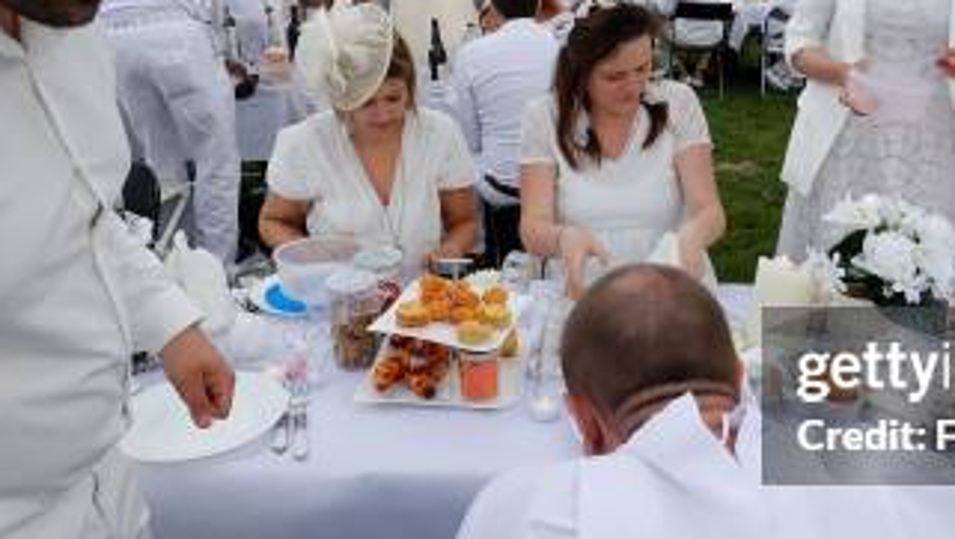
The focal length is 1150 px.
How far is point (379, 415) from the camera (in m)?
1.60
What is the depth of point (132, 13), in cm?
328.7
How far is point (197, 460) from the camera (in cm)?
148.7
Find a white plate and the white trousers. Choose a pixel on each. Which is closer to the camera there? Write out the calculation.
White plate: at (450, 388), depth: about 165.5 cm
White trousers: at (182, 120), depth: about 336.3 cm
Comparison: 165.5 < 336.3
Answer: white plate
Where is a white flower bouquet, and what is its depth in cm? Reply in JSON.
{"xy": [896, 254], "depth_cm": 157.6}
